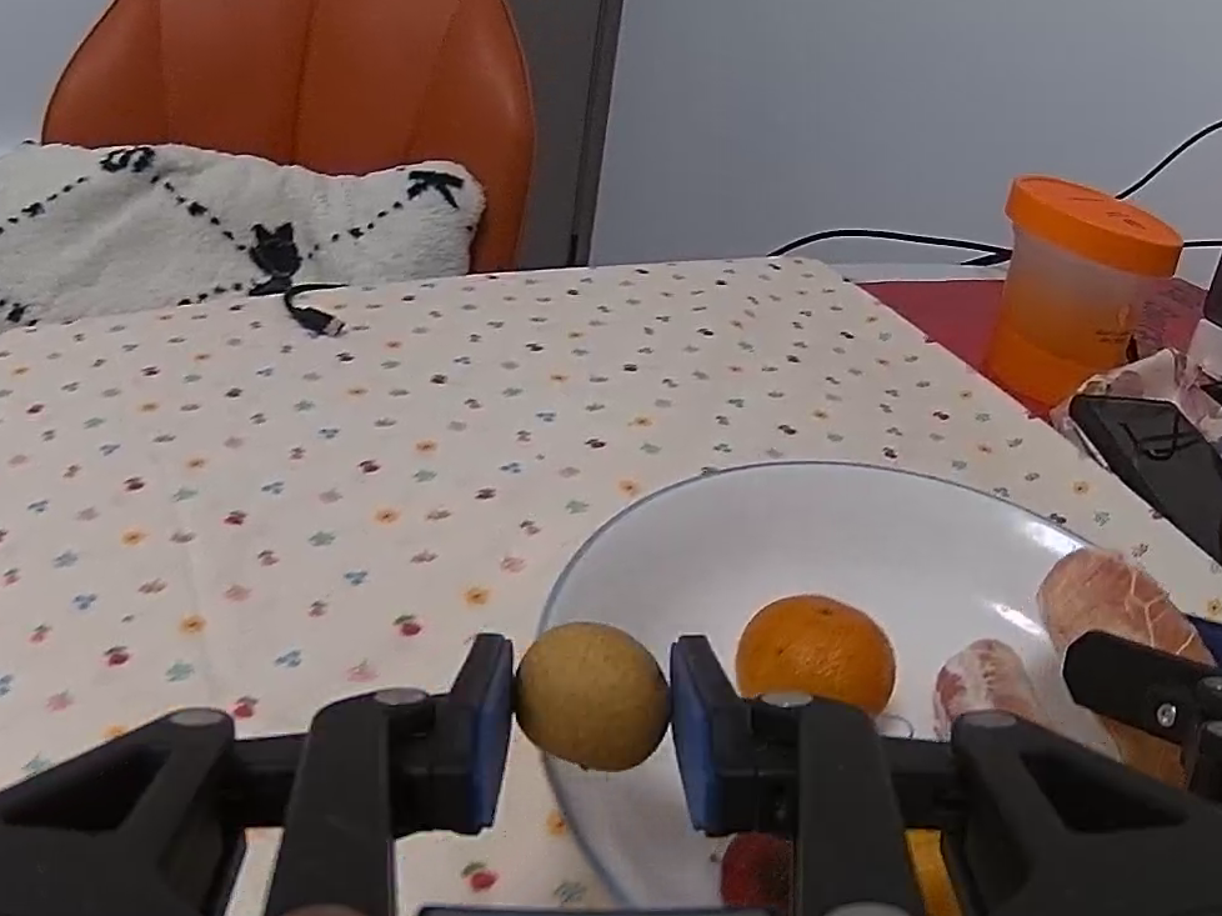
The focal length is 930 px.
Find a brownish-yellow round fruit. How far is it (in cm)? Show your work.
Location: (589, 682)
Edges: (591, 624), (591, 767)
Size in pixels = 767 - 624 = 143 px
Real size ≈ 2.4 cm
Depth = focal length * real size / size in pixels = 930 * 2.4 / 143 = 15.6 cm
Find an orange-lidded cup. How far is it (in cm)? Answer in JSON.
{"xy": [1088, 259], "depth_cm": 42.1}
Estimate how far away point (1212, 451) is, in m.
0.400
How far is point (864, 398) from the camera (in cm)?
43.7
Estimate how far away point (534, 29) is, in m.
1.645
